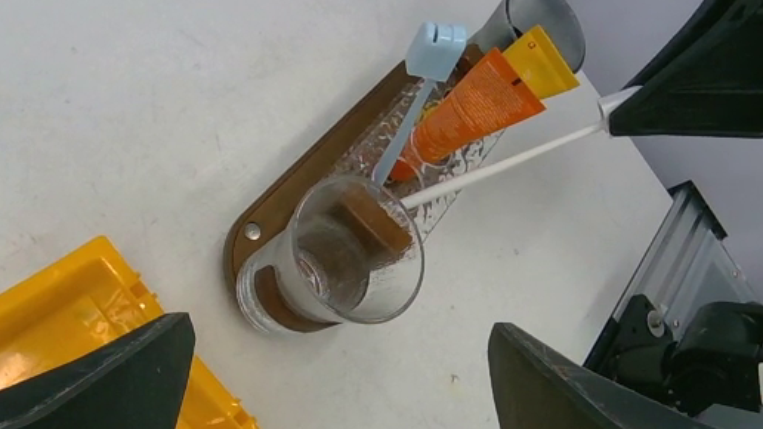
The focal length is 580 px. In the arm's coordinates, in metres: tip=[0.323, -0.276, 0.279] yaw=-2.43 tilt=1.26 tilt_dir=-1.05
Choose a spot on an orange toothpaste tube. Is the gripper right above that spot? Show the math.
Orange toothpaste tube: pixel (490, 98)
Going straight down, the gripper lands at: (145, 403)
Offset right in the image ≈ 0.145 m
Offset up in the image ≈ 0.173 m
Image right, in the arm's axes = (cos(yaw), sin(yaw)) = (cos(-2.43), sin(-2.43)) = (-0.757, -0.653)
Image up, in the arm's axes = (-sin(yaw), cos(yaw)) = (0.653, -0.757)
Move = offset right · image right + offset up · image up = 0.145 · (-0.757, -0.653) + 0.173 · (0.653, -0.757) = (0.003, -0.226) m
Target = tip + move = (0.323, -0.276) + (0.003, -0.226) = (0.326, -0.502) m
Distance to move = √(0.003² + (-0.226)²) = 0.226 m
Lined up (within 0.02 m)? 0.226 ≥ 0.02, so no
